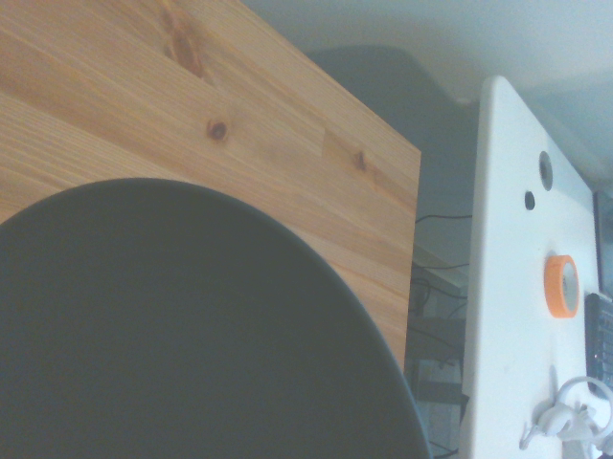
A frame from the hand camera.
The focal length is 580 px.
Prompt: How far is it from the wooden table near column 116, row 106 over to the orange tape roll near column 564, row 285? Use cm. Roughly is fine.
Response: 82 cm

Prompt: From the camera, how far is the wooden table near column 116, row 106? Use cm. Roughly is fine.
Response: 39 cm

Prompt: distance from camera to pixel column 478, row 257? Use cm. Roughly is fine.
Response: 77 cm

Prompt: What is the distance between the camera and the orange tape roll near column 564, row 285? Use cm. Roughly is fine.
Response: 96 cm

